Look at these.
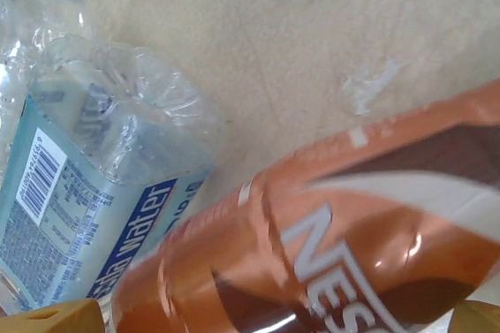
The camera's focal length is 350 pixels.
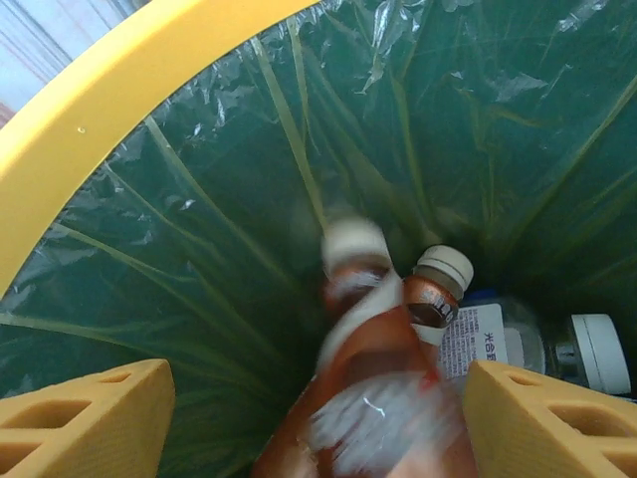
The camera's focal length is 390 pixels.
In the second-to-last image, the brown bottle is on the right.
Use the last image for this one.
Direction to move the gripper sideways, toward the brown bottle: right.
